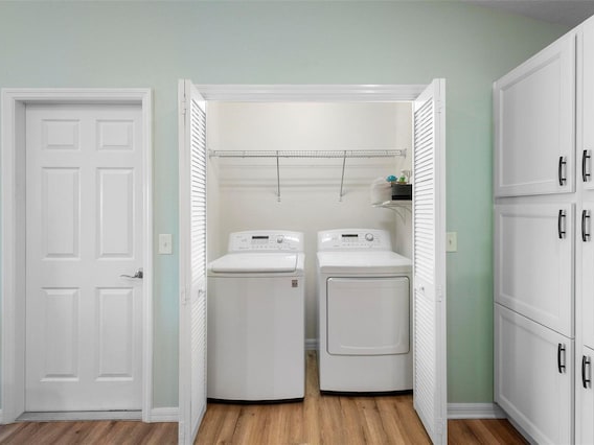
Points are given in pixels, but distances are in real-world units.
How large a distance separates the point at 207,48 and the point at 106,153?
881mm

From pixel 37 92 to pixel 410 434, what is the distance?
2894 mm

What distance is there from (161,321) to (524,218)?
2087 millimetres

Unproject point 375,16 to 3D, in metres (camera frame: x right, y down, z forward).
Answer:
(0.47, -1.22, 2.16)

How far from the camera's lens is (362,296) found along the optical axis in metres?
2.48

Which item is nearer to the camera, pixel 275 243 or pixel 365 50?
pixel 365 50

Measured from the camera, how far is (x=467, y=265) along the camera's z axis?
85.6 inches

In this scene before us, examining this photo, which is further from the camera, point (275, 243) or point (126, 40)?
point (275, 243)

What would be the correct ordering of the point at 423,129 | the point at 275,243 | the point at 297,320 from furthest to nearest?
1. the point at 275,243
2. the point at 297,320
3. the point at 423,129

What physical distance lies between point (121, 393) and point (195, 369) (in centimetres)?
62

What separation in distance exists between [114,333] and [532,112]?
104 inches

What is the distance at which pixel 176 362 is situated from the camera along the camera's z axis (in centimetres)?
220

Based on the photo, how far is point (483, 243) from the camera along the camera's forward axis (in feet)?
7.12

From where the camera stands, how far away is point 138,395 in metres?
2.30

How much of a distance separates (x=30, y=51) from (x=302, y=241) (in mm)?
2186

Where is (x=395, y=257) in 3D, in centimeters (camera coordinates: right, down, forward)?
(74, 26, 274)

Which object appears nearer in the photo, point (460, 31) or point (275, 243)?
point (460, 31)

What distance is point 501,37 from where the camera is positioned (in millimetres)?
2161

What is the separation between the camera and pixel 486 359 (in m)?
2.19

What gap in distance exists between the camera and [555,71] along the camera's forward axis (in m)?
1.62

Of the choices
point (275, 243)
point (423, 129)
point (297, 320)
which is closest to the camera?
point (423, 129)

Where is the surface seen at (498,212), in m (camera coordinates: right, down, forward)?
(1.18, -0.06, 2.12)

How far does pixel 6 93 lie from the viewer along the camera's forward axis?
217 cm
